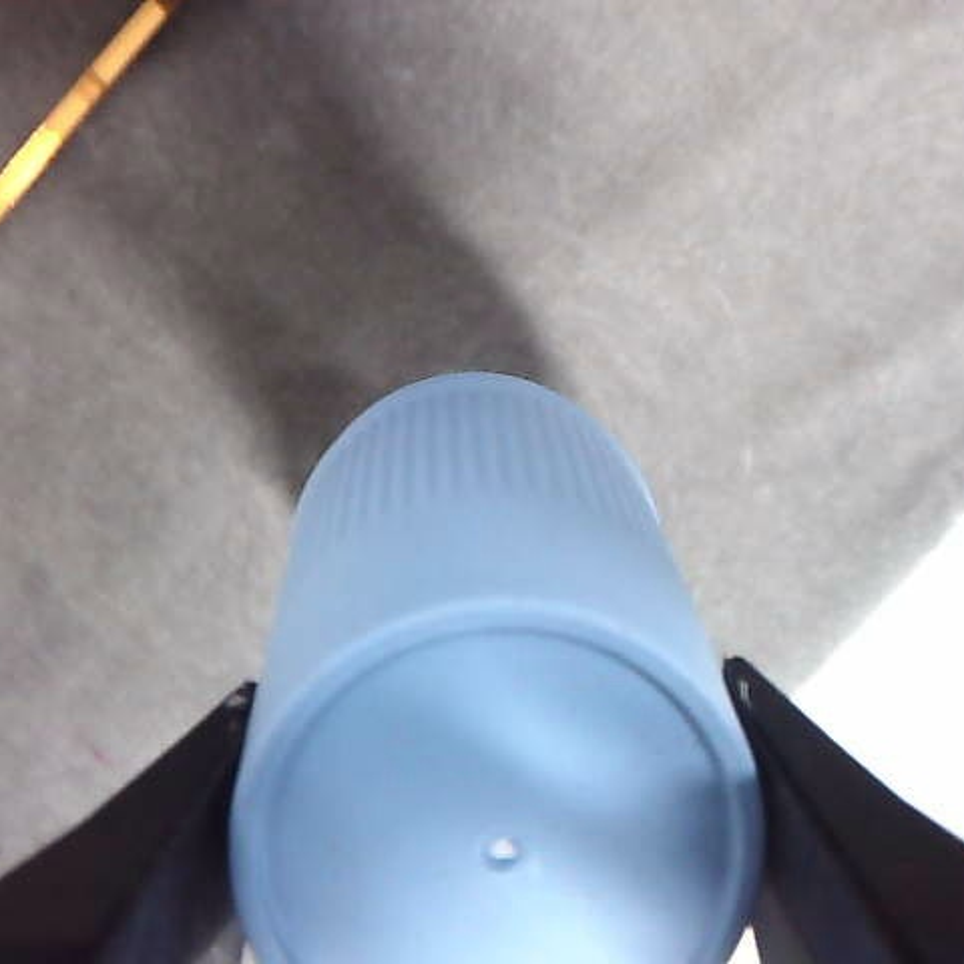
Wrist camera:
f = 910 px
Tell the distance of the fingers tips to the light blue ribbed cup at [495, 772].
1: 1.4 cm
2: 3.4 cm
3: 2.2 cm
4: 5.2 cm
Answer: 2
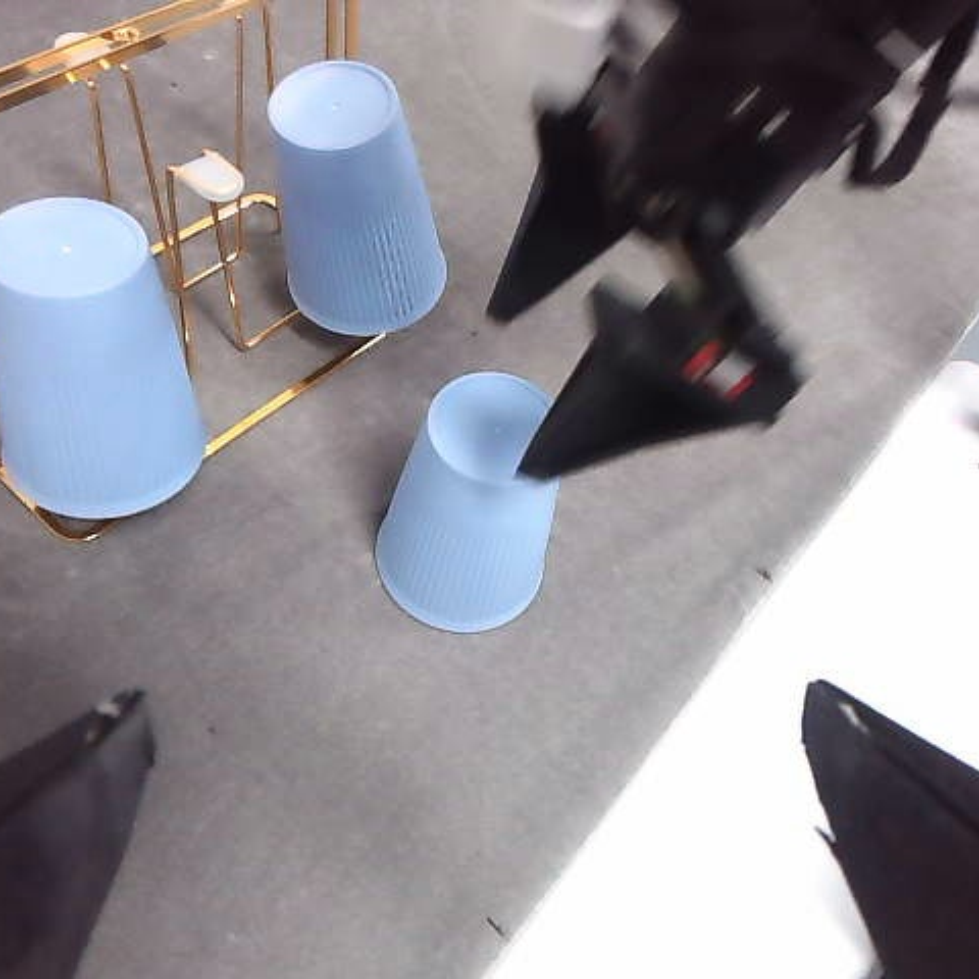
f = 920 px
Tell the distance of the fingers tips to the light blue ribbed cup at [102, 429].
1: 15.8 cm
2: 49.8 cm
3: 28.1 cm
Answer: 3
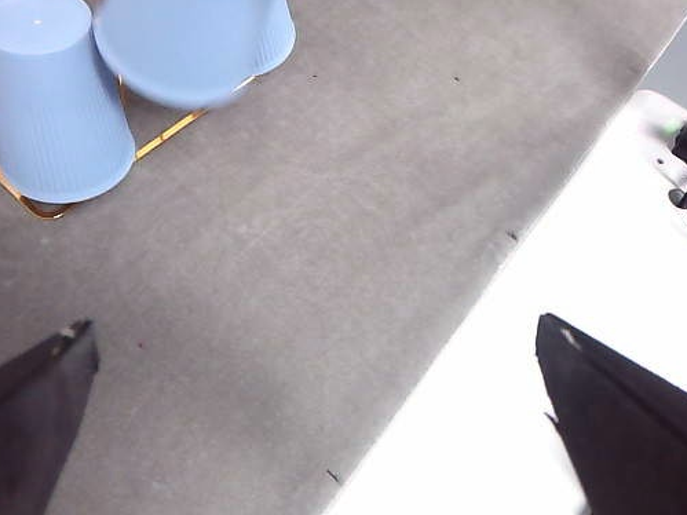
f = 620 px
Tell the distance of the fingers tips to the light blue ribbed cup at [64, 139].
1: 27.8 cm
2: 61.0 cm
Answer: 1
